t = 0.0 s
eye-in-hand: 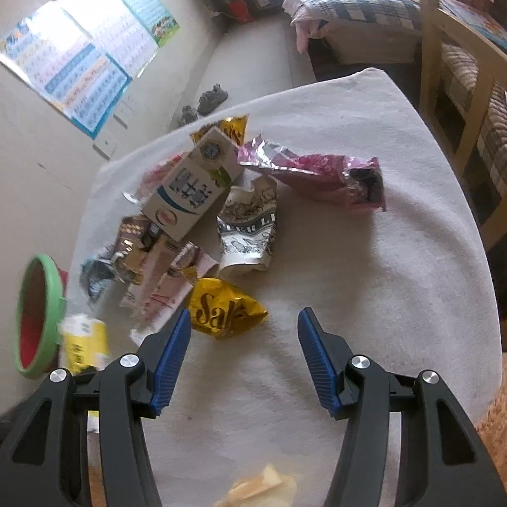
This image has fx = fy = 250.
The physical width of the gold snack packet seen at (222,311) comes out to 4.1 cm.
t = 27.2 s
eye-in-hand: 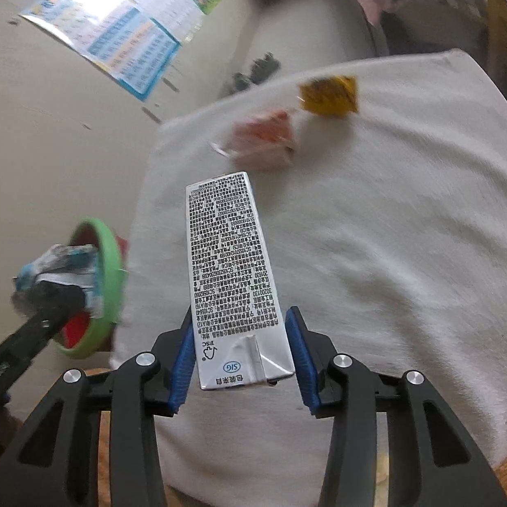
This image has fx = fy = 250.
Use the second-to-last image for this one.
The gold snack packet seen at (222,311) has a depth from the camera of 17.6 cm.
